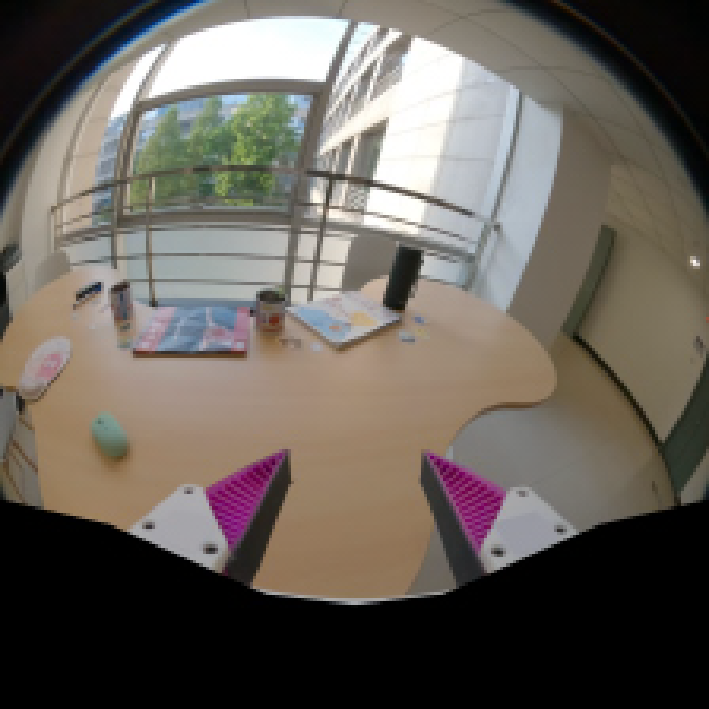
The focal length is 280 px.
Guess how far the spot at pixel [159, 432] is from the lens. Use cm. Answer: 34.9 cm
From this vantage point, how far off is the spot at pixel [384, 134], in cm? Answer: 155.7 cm
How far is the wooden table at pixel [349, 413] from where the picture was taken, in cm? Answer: 48.9 cm
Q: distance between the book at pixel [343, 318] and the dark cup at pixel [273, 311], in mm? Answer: 209 mm
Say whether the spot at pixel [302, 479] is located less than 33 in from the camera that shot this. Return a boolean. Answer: true
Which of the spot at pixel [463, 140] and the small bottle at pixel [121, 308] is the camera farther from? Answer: the spot at pixel [463, 140]
